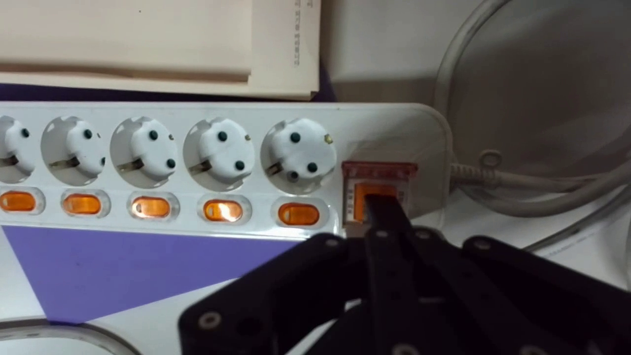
(1) Tell me the distance between the camera and the long white power strip at pixel (394, 127). Give it in centimeters. Leave out the unit.
Solution: 17.8
(2) How far is it from the surface at (33, 204) over to the long white power strip at pixel (394, 127)? Give it in centimeters. Leave out the unit.
Solution: 21.2
(3) How far does the surface at (291, 150) sit from the surface at (413, 100)? Give it in centimeters. Leave out the unit.
Solution: 7.7
(4) The surface at (472, 55) is how far from the surface at (293, 82)? Give it in centimeters. Leave out the unit.
Solution: 10.2
